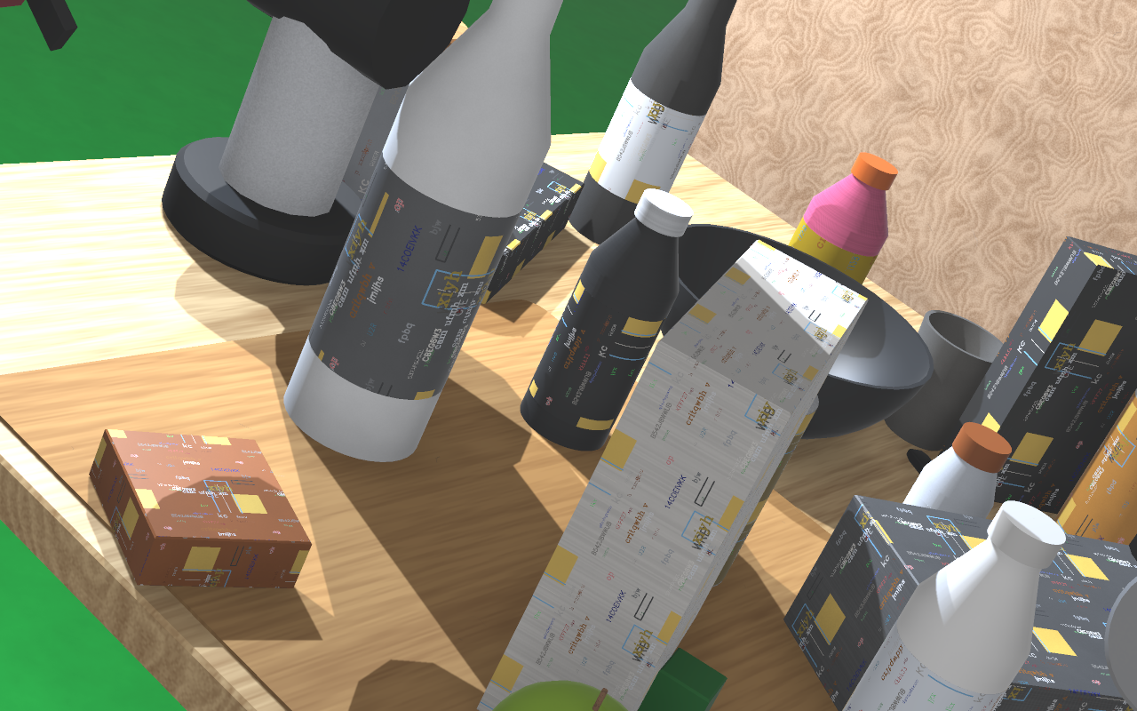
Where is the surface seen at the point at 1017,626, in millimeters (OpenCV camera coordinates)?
(191, 115, 806)

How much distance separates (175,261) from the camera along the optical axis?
1.091 meters

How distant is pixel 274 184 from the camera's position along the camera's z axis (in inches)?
43.75

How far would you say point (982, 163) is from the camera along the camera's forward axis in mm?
1480

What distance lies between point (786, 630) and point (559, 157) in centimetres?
58.9

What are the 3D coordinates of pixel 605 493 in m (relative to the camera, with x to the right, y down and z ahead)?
(0.015, 0.057, 0.787)

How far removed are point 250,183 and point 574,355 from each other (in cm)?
22.1

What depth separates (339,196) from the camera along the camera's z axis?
1173 millimetres

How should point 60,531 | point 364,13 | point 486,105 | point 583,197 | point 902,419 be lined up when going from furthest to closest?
point 583,197 → point 902,419 → point 364,13 → point 486,105 → point 60,531

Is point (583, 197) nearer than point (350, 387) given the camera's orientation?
No

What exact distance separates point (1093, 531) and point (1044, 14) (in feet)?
1.424

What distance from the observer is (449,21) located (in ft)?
3.628

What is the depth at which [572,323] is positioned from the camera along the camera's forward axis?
106.4 cm

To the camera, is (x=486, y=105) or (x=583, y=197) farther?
(x=583, y=197)

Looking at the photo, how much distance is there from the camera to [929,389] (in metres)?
1.275

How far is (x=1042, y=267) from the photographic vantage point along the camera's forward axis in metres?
1.462

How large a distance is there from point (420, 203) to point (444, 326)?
6.9cm

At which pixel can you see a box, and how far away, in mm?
(1061, 374), 1223 mm
